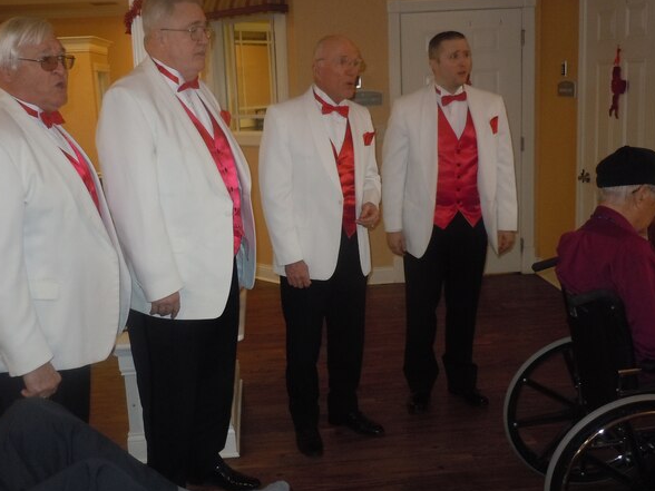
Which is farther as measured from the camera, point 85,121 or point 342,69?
point 85,121

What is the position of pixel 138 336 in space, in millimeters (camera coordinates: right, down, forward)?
(-571, 276, 2226)

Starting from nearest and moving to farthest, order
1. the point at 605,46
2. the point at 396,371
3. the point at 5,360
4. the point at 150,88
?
1. the point at 5,360
2. the point at 150,88
3. the point at 396,371
4. the point at 605,46

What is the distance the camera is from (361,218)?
110 inches

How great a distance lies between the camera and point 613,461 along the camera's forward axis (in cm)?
226

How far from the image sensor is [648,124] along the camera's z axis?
3917 millimetres

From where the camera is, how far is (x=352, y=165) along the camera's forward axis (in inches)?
110

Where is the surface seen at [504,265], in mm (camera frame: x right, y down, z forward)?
(1310, 147, 5558)

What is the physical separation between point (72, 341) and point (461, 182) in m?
1.74

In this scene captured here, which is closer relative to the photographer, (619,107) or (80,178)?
(80,178)

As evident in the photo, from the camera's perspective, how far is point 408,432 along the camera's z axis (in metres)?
3.03

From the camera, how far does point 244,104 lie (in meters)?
5.84

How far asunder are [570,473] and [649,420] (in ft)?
4.41

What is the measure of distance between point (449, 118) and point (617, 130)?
1674 millimetres

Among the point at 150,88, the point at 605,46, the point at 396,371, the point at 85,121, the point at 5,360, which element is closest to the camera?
the point at 5,360

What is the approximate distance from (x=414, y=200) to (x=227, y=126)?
3.26ft

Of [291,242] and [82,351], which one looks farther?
[291,242]

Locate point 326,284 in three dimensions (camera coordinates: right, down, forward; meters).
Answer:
(0.00, 0.15, 2.78)

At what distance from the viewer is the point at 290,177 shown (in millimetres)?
2682

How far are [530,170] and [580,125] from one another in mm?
746

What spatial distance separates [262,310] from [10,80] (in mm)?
3292

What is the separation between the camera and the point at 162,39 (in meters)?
2.11

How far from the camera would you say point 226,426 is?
253 cm
